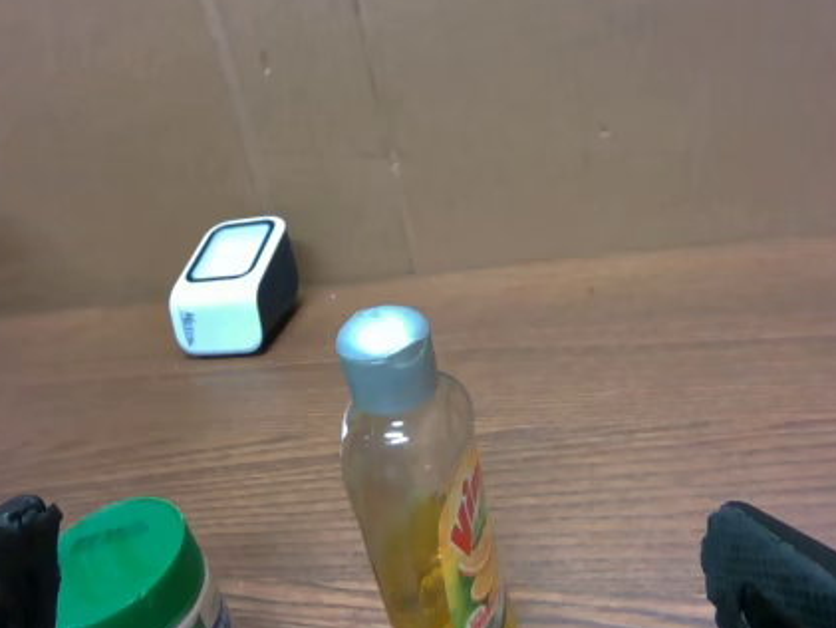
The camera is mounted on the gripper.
Question: A bar sliding in from the left side of the image would reach which one last, the smooth green plastic lid or the bottle at <410, 450>?
Answer: the bottle

Question: If the bottle at <410, 450> tows the smooth green plastic lid behind it, which way is the pair heading in the image, left or right?
Answer: right

